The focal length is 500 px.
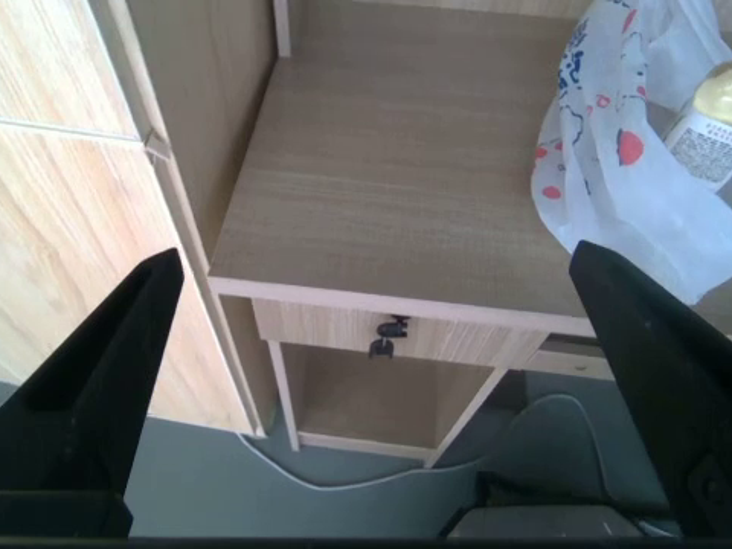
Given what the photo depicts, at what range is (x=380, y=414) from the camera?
0.932m

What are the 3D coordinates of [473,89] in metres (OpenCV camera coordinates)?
(0.118, -0.207, 0.581)

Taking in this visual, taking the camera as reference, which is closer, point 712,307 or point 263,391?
point 712,307

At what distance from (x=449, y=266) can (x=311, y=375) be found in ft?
1.900

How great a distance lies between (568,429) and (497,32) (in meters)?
0.782

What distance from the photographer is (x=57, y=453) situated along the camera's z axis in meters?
0.071

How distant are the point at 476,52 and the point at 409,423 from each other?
621 millimetres

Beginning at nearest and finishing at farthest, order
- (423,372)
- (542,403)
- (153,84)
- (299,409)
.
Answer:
(153,84), (299,409), (423,372), (542,403)

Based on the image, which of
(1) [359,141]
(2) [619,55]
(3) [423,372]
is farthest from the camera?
(3) [423,372]

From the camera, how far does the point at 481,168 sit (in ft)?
1.667

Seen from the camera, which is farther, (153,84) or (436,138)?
(436,138)

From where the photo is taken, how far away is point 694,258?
1.278ft

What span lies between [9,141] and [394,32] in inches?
17.80

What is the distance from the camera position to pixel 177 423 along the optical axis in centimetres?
100.2

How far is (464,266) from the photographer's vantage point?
438 mm

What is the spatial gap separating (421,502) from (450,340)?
1.925 ft

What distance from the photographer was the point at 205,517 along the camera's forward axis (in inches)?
36.03

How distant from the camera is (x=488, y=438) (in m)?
1.037

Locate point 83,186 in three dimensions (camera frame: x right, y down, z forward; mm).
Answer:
(-229, -71, 393)

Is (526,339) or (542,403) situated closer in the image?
(526,339)

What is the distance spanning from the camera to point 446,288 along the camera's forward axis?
422 mm

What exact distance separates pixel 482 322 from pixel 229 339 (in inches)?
12.97

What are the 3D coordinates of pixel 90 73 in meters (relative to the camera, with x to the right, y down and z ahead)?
(-0.172, -0.125, 0.304)
